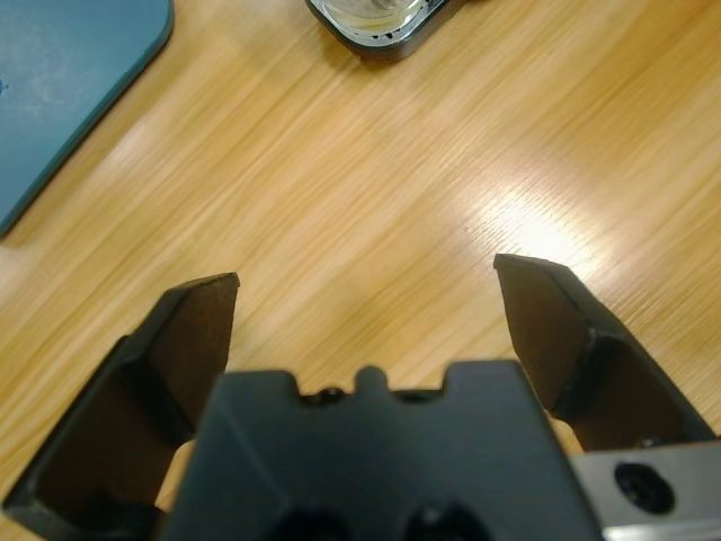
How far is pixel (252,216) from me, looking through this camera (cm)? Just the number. 23.2
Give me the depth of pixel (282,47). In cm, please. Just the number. 22.3
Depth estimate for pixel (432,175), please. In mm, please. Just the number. 224
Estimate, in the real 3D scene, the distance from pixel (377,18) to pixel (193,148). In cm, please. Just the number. 14.4
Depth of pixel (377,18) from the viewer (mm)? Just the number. 191
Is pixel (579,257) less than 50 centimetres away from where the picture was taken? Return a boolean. true
